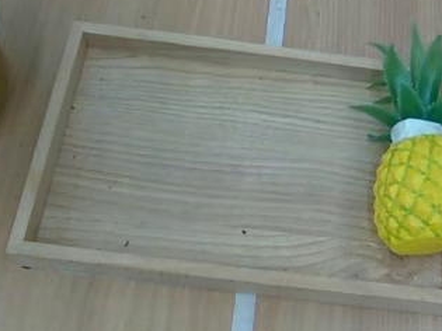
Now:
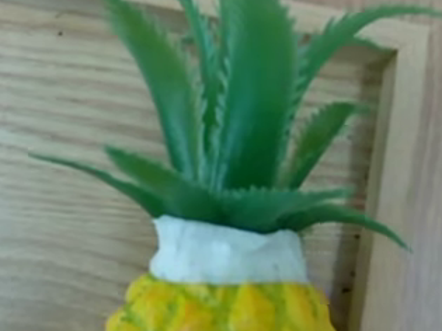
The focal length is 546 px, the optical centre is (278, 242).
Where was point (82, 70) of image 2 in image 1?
[326, 96]
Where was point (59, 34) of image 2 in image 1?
[315, 83]
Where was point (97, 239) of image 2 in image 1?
[339, 159]
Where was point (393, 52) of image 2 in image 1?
out of view
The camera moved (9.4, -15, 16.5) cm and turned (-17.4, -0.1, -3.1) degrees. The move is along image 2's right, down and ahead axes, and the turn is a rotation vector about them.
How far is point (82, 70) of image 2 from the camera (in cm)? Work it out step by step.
Same point in image 1: (326, 96)
Lens distortion: small
Corrected for the turn = (326, 96) rotated by (17.4, 0.1, 3.1) degrees = (348, -101)
Shift in x = 348 - 82 = 266 px
Pixels from centre = 348 - 278 = 70 px
Depth = (focal length * move right - pixels from centre * move ahead) / shift = (546 * 9.4 - 70 * 16.5) / 266 = (5132.4 - 1155) / 266 = 3977.4 / 266 = 15.0 cm
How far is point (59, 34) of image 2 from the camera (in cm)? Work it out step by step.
Same point in image 1: (315, 83)
Lens distortion: small
Corrected for the turn = (315, 83) rotated by (17.4, 0.1, 3.1) degrees = (337, -118)
Shift in x = 337 - 59 = 278 px
Pixels from centre = 337 - 278 = 59 px
Depth = (focal length * move right - pixels from centre * move ahead) / shift = (546 * 9.4 - 59 * 16.5) / 278 = (5132.4 - 973.5) / 278 = 4158.9 / 278 = 15.0 cm
